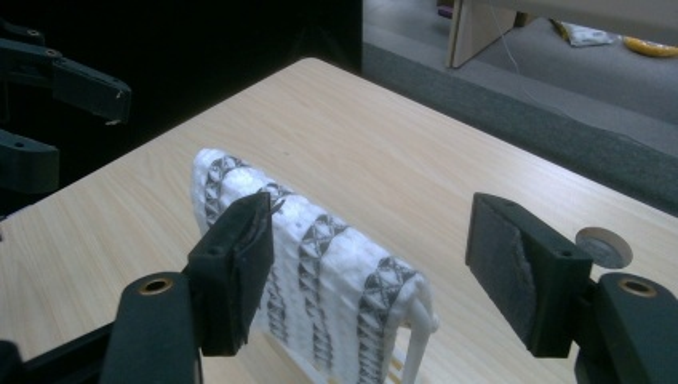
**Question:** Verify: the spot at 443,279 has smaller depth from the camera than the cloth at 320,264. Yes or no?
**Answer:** no

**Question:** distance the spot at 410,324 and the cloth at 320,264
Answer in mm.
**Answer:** Around 43 millimetres, point to point.

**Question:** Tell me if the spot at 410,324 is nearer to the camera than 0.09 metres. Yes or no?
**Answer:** no

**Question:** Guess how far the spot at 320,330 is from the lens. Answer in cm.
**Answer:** Depth: 19.9 centimetres.

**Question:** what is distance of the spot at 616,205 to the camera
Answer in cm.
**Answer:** Depth: 37.6 centimetres.

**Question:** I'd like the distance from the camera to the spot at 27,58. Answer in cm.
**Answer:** 18.6 centimetres or so.

